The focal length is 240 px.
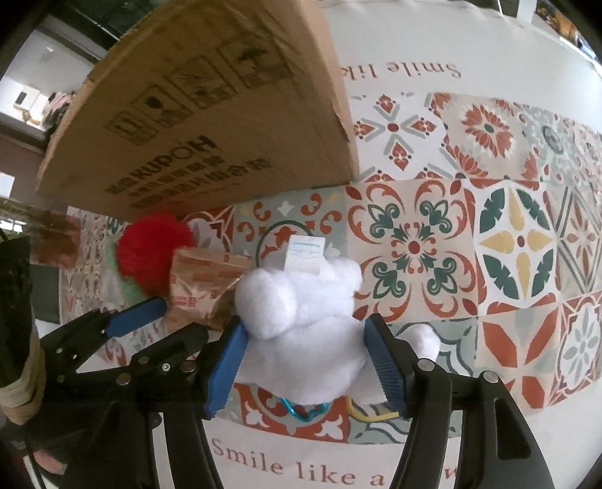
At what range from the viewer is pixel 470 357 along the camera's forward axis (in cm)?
11.8

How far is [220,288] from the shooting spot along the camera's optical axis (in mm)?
157

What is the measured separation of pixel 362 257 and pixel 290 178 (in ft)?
0.236

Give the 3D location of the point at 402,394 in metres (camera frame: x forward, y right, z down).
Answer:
(0.062, 0.034, 0.050)

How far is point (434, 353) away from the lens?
90 mm

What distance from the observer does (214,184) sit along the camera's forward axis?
151 mm

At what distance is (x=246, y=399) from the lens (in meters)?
0.164

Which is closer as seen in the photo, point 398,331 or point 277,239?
point 398,331

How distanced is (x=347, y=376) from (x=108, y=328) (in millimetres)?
172

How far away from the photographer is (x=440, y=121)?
0.153 meters

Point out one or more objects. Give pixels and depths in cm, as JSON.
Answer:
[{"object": "white label", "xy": [305, 254], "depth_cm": 11.5}]

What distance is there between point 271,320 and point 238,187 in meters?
0.103

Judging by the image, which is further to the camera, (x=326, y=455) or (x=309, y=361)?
(x=326, y=455)

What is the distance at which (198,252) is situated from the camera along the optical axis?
168 millimetres

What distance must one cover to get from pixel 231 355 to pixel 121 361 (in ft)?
0.948

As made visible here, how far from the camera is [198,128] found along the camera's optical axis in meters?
0.090

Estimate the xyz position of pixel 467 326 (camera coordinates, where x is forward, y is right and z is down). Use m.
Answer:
(0.124, 0.113, 0.054)

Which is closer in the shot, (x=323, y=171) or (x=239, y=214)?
(x=323, y=171)
